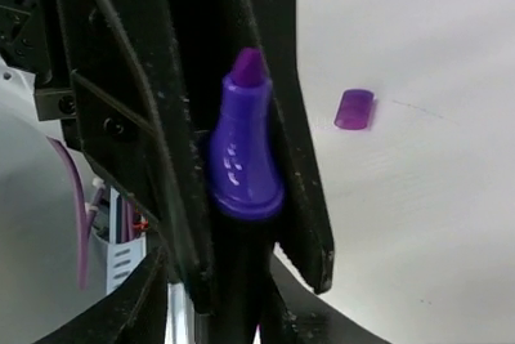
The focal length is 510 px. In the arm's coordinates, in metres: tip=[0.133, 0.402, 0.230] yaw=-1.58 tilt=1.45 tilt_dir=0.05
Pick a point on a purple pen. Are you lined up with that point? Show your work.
Purple pen: pixel (243, 181)
Spot straight below the gripper: (211, 262)
Offset right in the picture ≈ 0.032 m
Offset up in the picture ≈ -0.013 m, after correcting for the viewing angle (in raw pixels, the point is above the landing spot)
Picture right, in the arm's axes = (cos(yaw), sin(yaw)) = (cos(-1.58), sin(-1.58)) = (-0.009, -1.000)
Picture up, in the arm's axes = (-sin(yaw), cos(yaw)) = (1.000, -0.009)
Move = offset right · picture right + offset up · picture up = 0.032 · (-0.009, -1.000) + (-0.013) · (1.000, -0.009) = (-0.013, -0.032) m
Target = tip + move = (0.133, 0.402) + (-0.013, -0.032) = (0.120, 0.370) m
Length of the move = √((-0.013)² + (-0.032)²) = 0.035 m
Lined up (within 0.02 m)? 0.035 ≥ 0.02, so no
